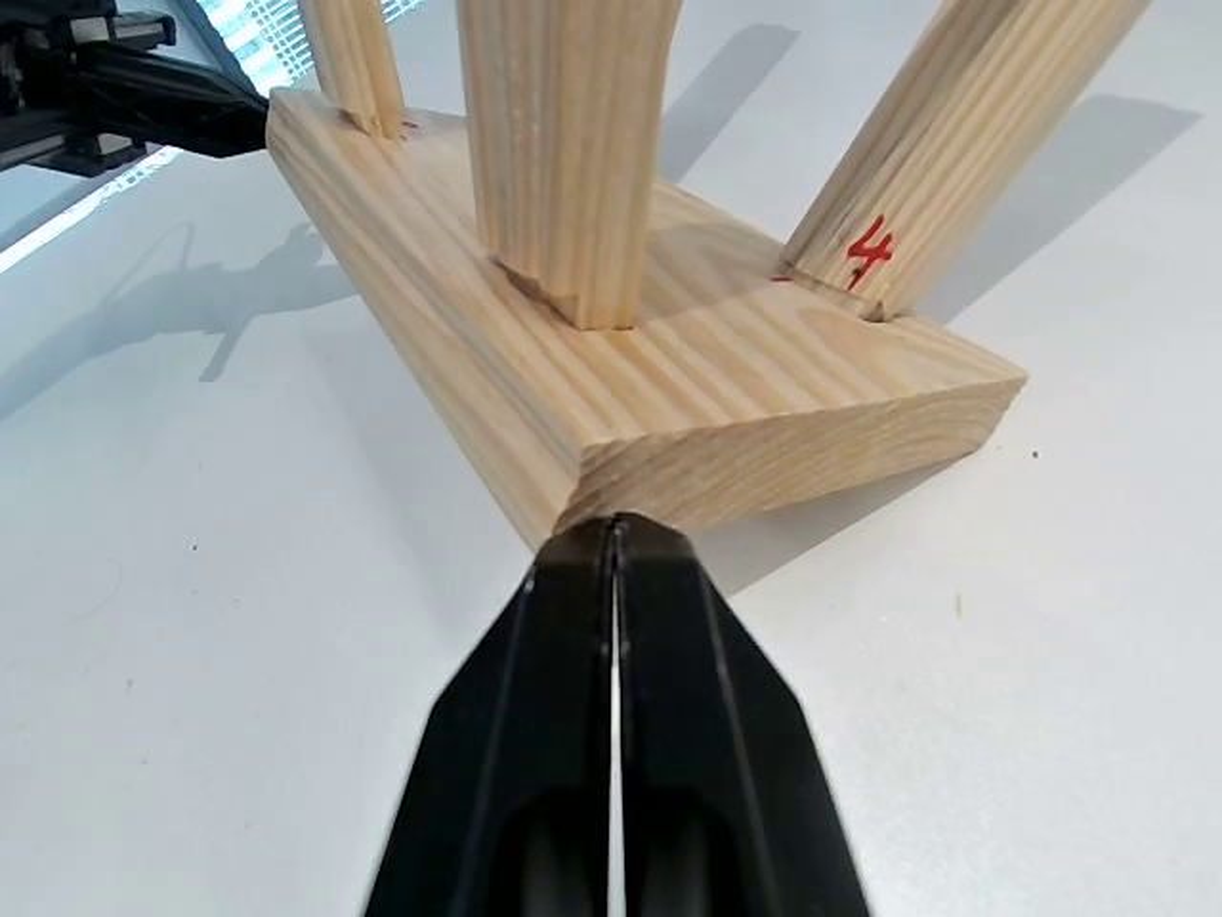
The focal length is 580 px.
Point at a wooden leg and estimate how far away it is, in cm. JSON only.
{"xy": [999, 67], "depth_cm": 12.6}
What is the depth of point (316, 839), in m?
0.155
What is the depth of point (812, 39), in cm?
31.5
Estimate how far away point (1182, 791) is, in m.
0.111
